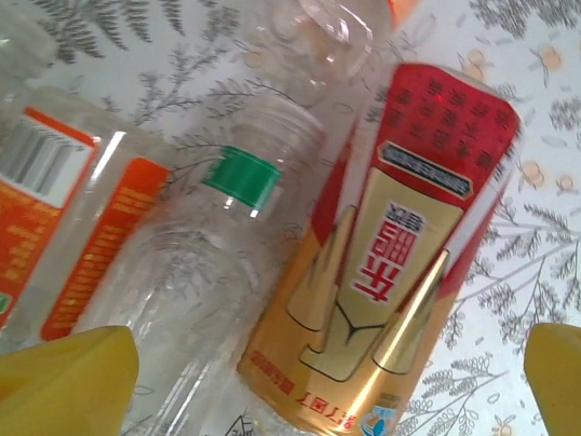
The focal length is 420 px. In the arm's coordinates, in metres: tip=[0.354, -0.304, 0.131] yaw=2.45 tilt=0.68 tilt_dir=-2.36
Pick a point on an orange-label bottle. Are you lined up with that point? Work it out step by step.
Orange-label bottle: at (58, 209)
Spot straight below the gripper: (320, 325)
Error right in the image: about -0.091 m
Error up in the image: about 0.039 m
Image right, in the arm's axes = (cos(yaw), sin(yaw)) = (cos(2.45), sin(2.45)) = (-0.770, 0.638)
Image up, in the arm's axes = (-sin(yaw), cos(yaw)) = (-0.638, -0.770)
Move = error right * image right + error up * image up = -0.091 * (-0.770, 0.638) + 0.039 * (-0.638, -0.770) = (0.045, -0.088) m
Goal = tip + move = (0.354, -0.304) + (0.045, -0.088) = (0.399, -0.392) m
Length of the move = sqrt(0.045^2 + (-0.088)^2) = 0.099 m
Lined up (within 0.02 m)? 0.099 >= 0.02, so no
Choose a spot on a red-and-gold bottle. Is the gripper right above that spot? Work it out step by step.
Red-and-gold bottle: at (392, 255)
Spot straight below the gripper: (320, 325)
Error right in the image: about 0.025 m
Error up in the image: about 0.023 m
Image right, in the arm's axes = (cos(yaw), sin(yaw)) = (cos(2.45), sin(2.45)) = (-0.770, 0.638)
Image up, in the arm's axes = (-sin(yaw), cos(yaw)) = (-0.638, -0.770)
Move = error right * image right + error up * image up = 0.025 * (-0.770, 0.638) + 0.023 * (-0.638, -0.770) = (-0.034, -0.002) m
Goal = tip + move = (0.354, -0.304) + (-0.034, -0.002) = (0.320, -0.306) m
Length of the move = sqrt((-0.034)^2 + (-0.002)^2) = 0.034 m
Lined up (within 0.02 m)? 0.034 >= 0.02, so no
